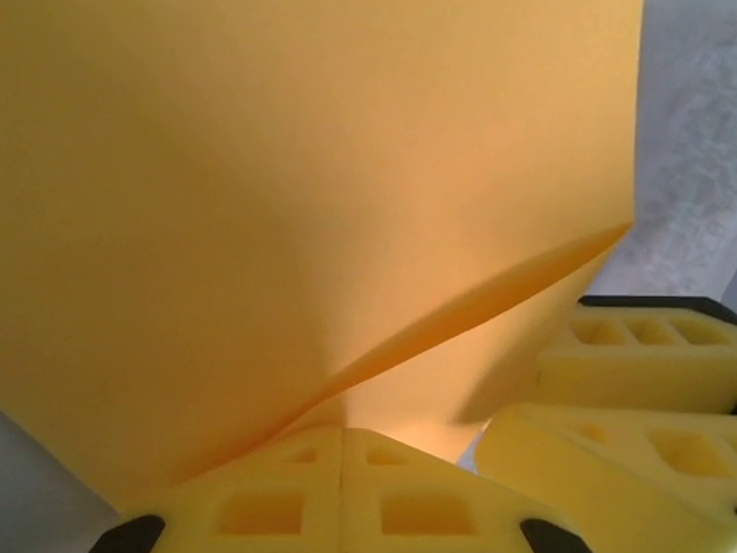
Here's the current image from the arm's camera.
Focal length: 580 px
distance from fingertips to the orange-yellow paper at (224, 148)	5.7 centimetres.
